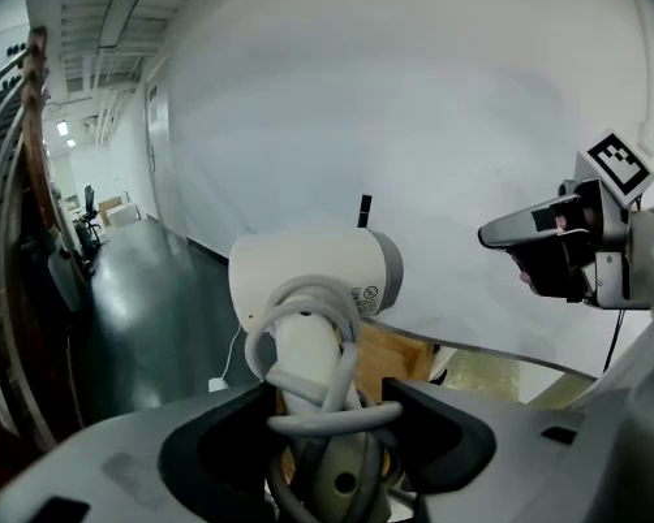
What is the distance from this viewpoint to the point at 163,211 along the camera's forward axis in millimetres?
2154

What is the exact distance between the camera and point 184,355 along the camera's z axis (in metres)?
0.86

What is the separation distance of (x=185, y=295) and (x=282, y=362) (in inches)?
62.10

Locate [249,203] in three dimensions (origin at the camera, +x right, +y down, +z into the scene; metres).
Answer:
(-0.476, -0.367, 1.169)

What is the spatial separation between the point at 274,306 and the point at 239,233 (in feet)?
4.60

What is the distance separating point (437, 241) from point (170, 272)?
197.2 cm

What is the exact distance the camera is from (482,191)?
54.3 centimetres

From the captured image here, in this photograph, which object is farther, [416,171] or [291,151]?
[291,151]

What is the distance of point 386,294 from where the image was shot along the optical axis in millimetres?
114

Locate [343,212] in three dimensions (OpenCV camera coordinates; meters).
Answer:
(0.071, -0.215, 0.858)

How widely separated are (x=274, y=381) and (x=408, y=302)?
0.20 m

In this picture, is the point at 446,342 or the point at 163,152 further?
the point at 163,152

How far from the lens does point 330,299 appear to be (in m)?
0.10

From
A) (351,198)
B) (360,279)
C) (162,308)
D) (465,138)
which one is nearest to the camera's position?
(360,279)

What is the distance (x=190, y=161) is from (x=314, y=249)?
74.88 inches

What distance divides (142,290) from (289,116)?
1.68 m

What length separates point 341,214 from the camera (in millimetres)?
863

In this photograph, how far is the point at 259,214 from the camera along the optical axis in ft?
3.77

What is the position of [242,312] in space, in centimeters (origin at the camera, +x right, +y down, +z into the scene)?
(-4.6, 2.7, 9.9)

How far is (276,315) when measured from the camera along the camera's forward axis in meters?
0.09

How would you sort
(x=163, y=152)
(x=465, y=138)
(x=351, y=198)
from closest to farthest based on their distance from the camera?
(x=465, y=138)
(x=351, y=198)
(x=163, y=152)

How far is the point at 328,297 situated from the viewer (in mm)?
100

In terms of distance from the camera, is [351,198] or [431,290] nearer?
[431,290]
